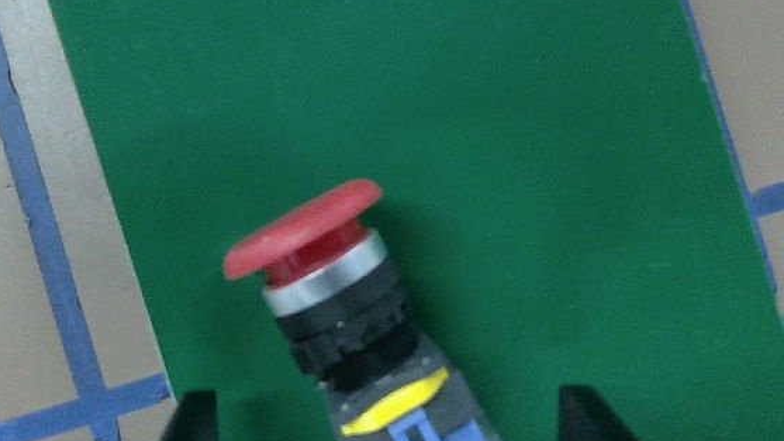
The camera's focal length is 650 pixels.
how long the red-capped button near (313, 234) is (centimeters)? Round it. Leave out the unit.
4

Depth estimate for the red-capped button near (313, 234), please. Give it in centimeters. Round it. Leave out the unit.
14

